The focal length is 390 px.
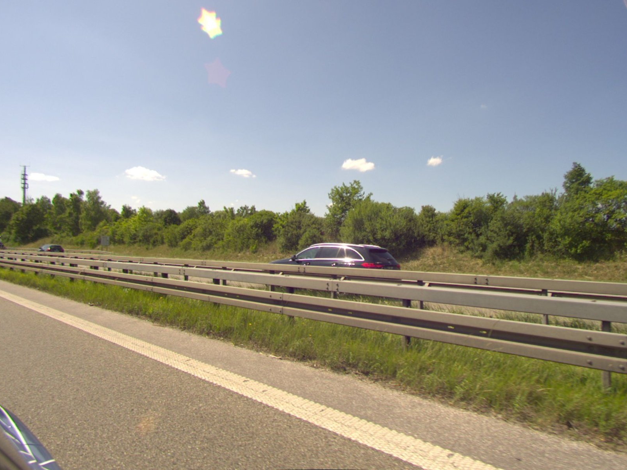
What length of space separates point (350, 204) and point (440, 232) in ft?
36.2

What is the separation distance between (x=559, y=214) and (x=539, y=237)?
2.10 meters

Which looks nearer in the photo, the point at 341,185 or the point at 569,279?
the point at 569,279

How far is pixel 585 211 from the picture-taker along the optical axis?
84.3ft

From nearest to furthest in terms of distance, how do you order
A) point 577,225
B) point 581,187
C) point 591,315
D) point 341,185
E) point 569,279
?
point 591,315 → point 569,279 → point 577,225 → point 581,187 → point 341,185

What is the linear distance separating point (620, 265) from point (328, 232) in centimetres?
2595

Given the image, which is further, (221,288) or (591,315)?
(221,288)

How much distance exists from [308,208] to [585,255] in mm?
30669

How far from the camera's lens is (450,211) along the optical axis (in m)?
34.0

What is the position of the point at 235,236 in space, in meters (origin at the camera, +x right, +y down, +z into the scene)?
(-10.63, 0.22, 53.61)

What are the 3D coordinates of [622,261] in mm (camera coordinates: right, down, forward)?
(19689, 1627, 24335)

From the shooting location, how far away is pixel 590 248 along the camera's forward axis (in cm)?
2612

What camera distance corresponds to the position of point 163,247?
6642 cm

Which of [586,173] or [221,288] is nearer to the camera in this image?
[221,288]

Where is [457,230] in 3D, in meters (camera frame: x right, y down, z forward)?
(12.05, -0.38, 32.45)

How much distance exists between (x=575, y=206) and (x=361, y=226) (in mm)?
17342

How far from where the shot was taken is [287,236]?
45.1m

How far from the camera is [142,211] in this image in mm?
77056

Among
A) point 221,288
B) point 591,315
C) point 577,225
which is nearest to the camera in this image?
point 591,315

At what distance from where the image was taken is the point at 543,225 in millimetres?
27608

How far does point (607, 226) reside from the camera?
25.5m

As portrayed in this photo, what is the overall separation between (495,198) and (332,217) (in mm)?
16759

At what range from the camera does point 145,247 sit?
233ft
